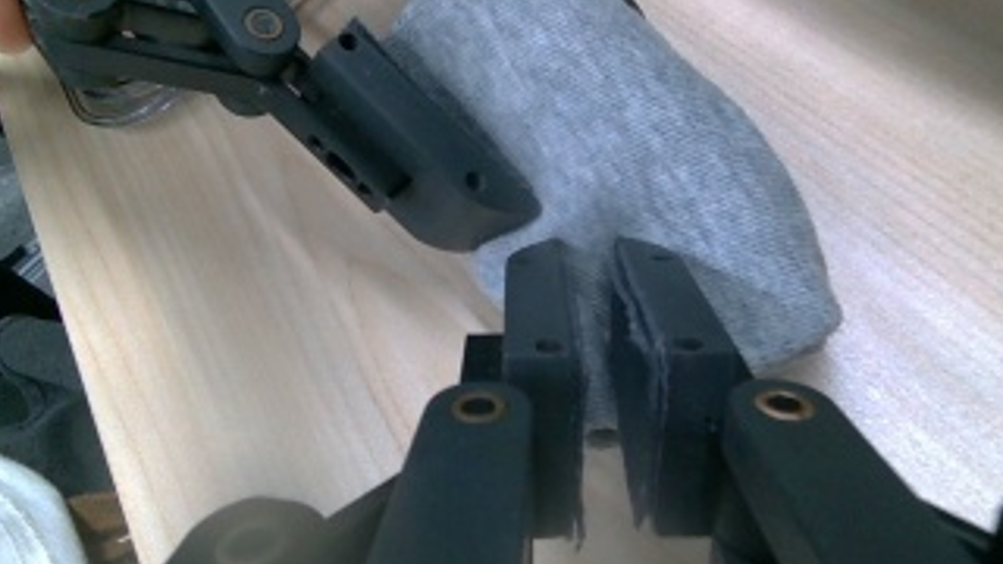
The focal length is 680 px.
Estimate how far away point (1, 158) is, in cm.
133.6
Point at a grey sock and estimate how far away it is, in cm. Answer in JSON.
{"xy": [647, 161], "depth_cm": 8.8}
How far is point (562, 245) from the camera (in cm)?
9.2
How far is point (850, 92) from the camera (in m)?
0.130
